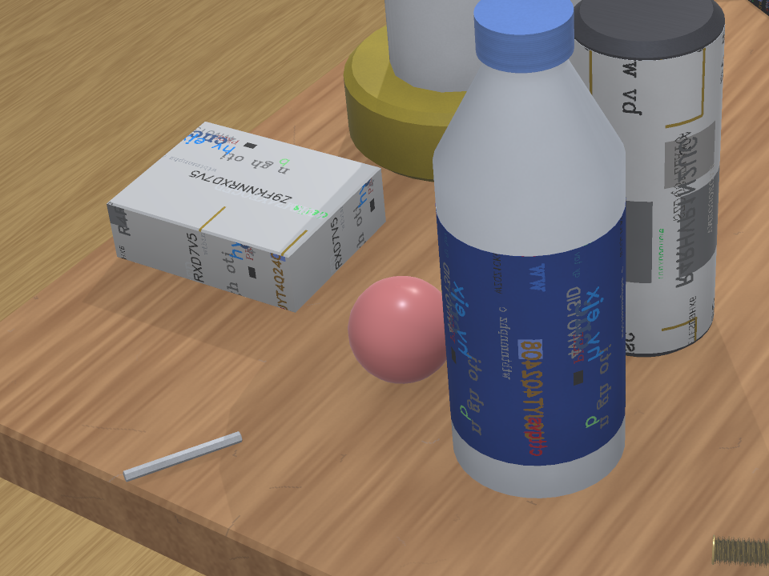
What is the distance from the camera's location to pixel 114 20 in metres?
2.558

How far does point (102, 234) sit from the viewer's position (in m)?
2.136

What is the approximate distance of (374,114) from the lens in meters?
0.785

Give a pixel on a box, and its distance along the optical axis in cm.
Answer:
(248, 214), 73.3 cm

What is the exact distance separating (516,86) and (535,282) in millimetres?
63

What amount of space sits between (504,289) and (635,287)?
99 millimetres

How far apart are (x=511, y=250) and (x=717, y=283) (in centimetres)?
17.6

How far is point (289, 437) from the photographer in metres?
0.666

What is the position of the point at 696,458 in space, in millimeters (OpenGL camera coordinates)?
(108, -59, -641)

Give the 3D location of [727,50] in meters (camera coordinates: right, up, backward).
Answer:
(0.161, 0.112, -0.865)

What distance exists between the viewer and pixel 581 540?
0.613 metres

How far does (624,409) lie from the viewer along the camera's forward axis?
0.637 metres

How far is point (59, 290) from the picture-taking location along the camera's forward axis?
2.463ft

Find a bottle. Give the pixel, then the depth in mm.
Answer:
[533, 261], 571 mm

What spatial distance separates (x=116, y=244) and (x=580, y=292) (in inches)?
9.80

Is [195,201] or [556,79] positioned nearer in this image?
[556,79]

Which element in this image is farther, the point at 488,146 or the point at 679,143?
the point at 679,143

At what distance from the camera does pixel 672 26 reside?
0.615m

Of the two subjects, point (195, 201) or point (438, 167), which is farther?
point (195, 201)
